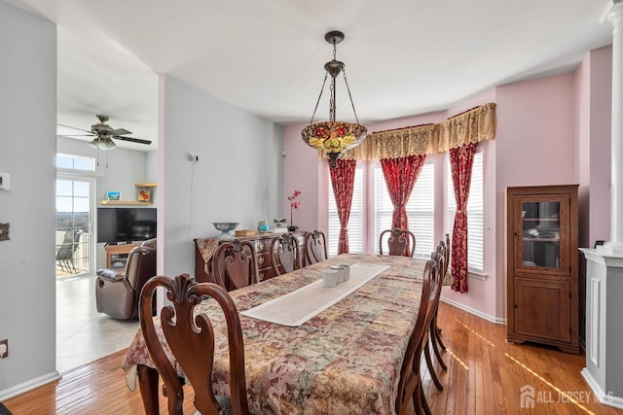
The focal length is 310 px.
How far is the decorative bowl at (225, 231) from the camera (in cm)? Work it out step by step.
Endpoints: (212, 224), (239, 224)
True size ≈ 32.8 cm
Apparent size = 239 − 212 = 27 px
Distance from the camera = focal length × true size / apparent size = 310 × 32.8 / 27 = 376.6 cm
